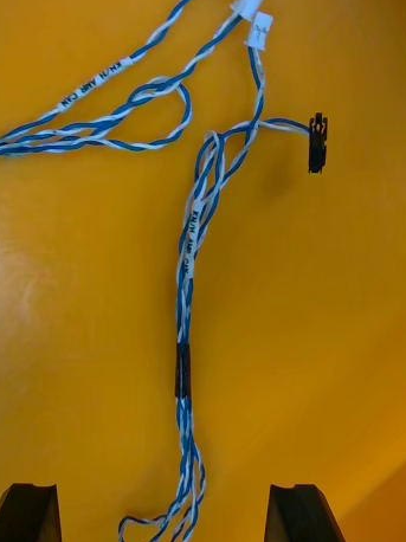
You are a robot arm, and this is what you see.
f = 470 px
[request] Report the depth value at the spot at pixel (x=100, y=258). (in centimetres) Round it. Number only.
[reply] 14
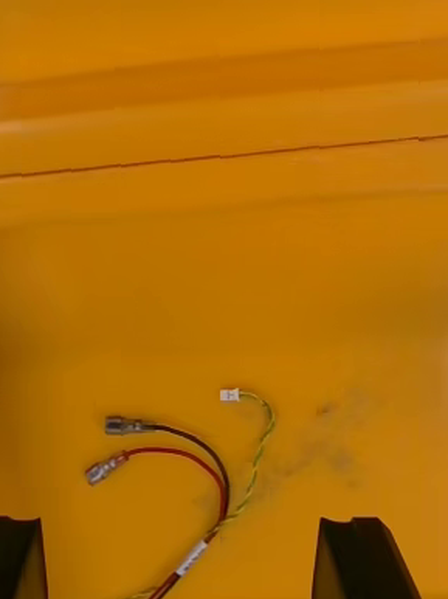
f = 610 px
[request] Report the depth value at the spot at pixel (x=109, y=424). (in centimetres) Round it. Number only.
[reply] 27
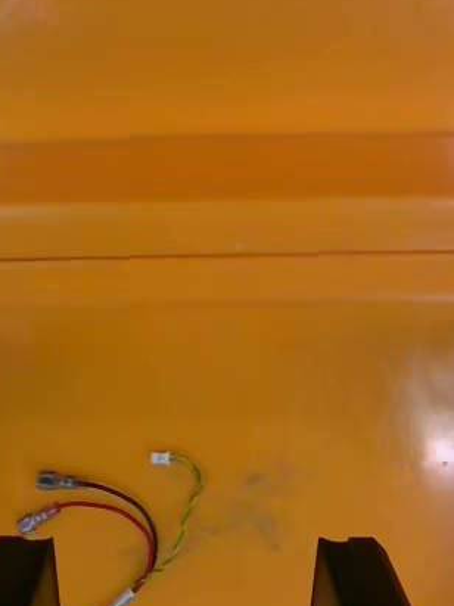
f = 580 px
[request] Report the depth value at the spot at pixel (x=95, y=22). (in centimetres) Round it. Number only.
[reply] 18
